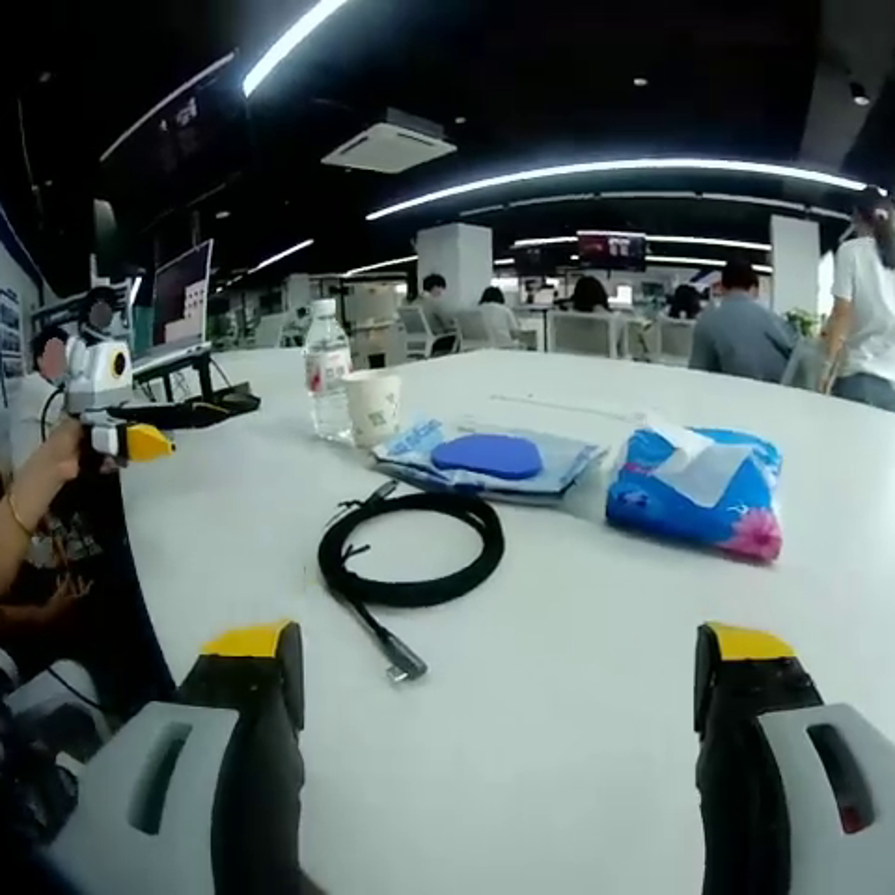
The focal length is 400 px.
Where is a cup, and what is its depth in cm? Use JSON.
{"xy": [373, 390], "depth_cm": 42.0}
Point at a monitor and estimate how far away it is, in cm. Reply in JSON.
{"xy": [183, 280], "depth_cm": 67.3}
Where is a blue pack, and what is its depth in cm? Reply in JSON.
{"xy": [698, 485], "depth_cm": 24.1}
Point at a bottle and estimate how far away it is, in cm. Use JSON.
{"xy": [329, 353], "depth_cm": 44.7}
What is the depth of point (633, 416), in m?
0.555
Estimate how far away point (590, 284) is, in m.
2.599
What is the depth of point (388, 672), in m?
0.164
